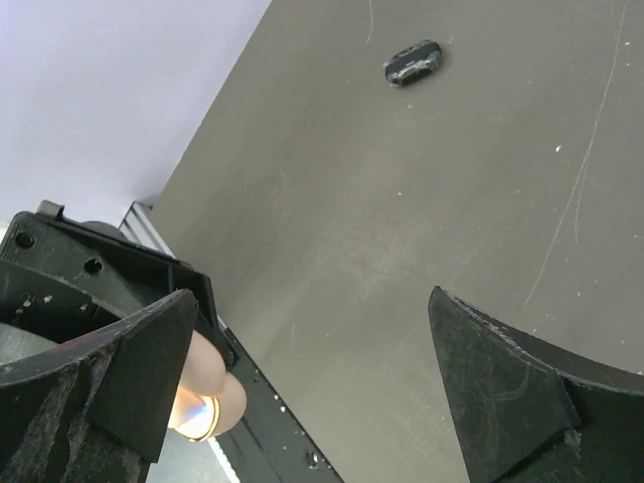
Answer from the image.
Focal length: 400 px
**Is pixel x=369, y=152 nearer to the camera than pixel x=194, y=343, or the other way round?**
pixel x=194, y=343

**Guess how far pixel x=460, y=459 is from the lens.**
about 36.3cm

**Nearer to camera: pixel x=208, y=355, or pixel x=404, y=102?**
pixel x=208, y=355

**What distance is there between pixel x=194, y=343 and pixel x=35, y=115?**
about 60.9cm

